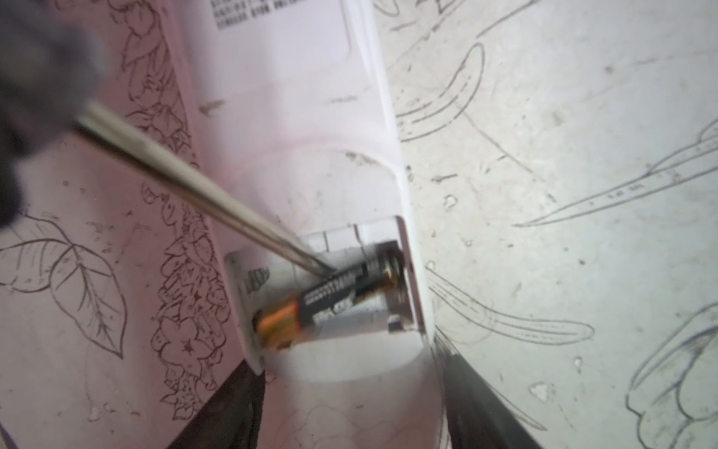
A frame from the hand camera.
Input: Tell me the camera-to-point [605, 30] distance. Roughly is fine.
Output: 3 inches.
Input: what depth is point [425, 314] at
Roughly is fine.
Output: 3 inches.
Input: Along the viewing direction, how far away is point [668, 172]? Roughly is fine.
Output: 3 inches.
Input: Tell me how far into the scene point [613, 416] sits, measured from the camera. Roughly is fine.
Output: 4 inches.
